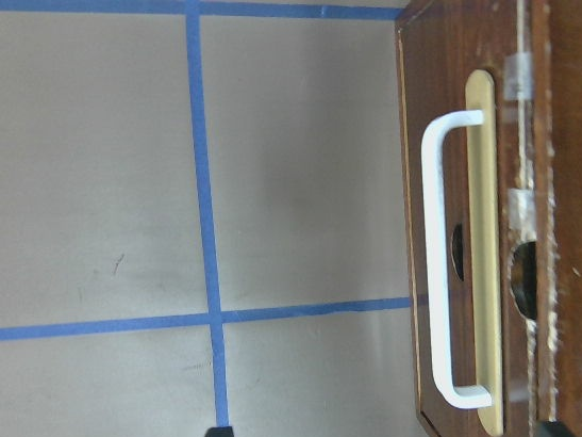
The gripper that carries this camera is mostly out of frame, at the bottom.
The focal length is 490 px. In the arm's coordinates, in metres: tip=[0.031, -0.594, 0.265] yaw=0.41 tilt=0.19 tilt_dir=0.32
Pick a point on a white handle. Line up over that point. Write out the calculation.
White handle: at (462, 397)
Going straight down, the gripper lands at: (300, 287)
Error right in the picture ≈ 0.076 m
Error up in the picture ≈ -0.038 m
Picture right, in the arm's axes = (cos(yaw), sin(yaw)) = (cos(0.41), sin(0.41)) = (0.917, 0.399)
Picture up, in the arm's axes = (-sin(yaw), cos(yaw)) = (-0.399, 0.917)
Move = error right * picture right + error up * picture up = 0.076 * (0.917, 0.399) + (-0.038) * (-0.399, 0.917) = (0.085, -0.005) m
Target = tip + move = (0.031, -0.594) + (0.085, -0.005) = (0.116, -0.599) m
Distance to move = sqrt(0.085^2 + (-0.005)^2) = 0.085 m
Lined up before moving (within 0.02 m)? 0.085 >= 0.02, so no
